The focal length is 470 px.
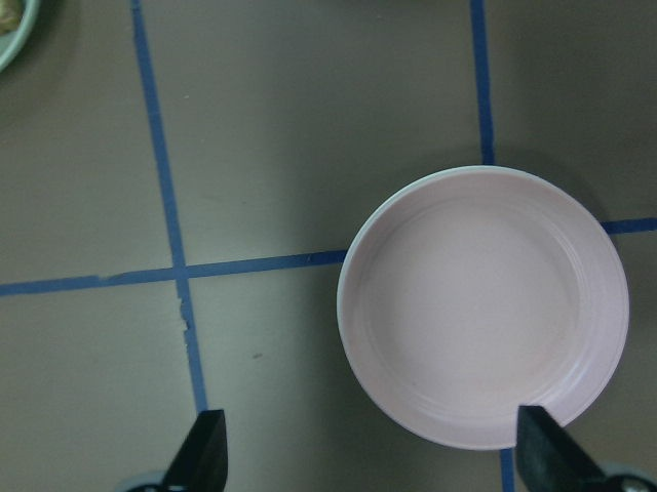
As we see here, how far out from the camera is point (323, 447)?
1.367 feet

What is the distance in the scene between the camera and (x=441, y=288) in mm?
386

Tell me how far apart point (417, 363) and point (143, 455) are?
0.257 meters

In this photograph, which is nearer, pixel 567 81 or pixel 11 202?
pixel 567 81

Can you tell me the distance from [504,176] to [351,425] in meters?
0.244

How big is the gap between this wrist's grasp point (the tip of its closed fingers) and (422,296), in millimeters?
235

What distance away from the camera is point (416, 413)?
0.374 m

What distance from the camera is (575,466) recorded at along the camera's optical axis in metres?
0.112

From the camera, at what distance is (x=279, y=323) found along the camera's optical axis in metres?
0.400

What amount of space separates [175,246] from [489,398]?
0.935 ft

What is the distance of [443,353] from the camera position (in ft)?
1.284

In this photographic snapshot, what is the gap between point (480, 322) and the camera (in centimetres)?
38.9

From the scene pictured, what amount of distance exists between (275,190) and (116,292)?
16.0cm

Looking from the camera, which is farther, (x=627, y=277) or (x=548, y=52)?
(x=627, y=277)

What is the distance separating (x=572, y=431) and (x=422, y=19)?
36.4cm

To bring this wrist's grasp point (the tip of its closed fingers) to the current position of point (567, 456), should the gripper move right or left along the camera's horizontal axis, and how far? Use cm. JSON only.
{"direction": "right", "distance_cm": 4.6}

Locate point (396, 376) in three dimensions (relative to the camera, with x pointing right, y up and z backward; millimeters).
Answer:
(51, -106, -382)

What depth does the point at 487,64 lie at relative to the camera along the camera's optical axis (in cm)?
36.6

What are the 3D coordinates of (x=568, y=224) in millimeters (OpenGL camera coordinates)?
(184, 16, -371)

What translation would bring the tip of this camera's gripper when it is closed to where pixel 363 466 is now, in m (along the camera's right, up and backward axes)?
(0.015, -0.138, -0.258)

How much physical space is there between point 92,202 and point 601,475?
0.389 metres

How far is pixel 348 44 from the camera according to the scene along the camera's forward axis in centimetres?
36.6

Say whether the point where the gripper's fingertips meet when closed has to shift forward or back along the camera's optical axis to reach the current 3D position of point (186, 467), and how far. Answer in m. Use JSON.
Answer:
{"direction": "back", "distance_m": 0.047}

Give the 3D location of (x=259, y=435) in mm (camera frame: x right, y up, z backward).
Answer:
(-65, -167, -416)
